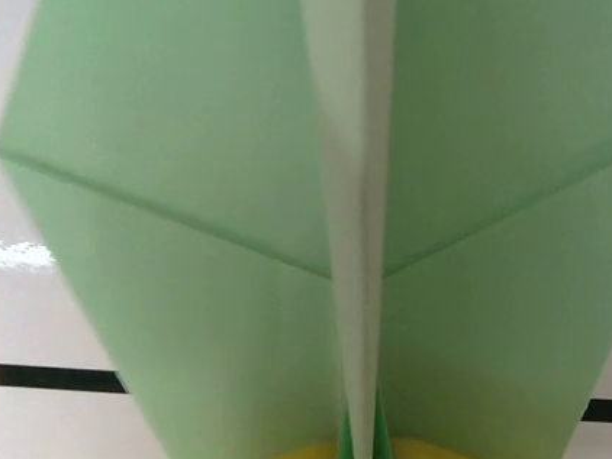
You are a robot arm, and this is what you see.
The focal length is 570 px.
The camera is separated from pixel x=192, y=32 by 9.0 cm.
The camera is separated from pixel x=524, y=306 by 8.8 cm.
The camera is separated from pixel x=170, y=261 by 9.8 cm.
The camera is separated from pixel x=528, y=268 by 8.7 cm.
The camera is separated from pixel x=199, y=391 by 9.9 cm.
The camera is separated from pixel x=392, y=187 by 8.9 cm.
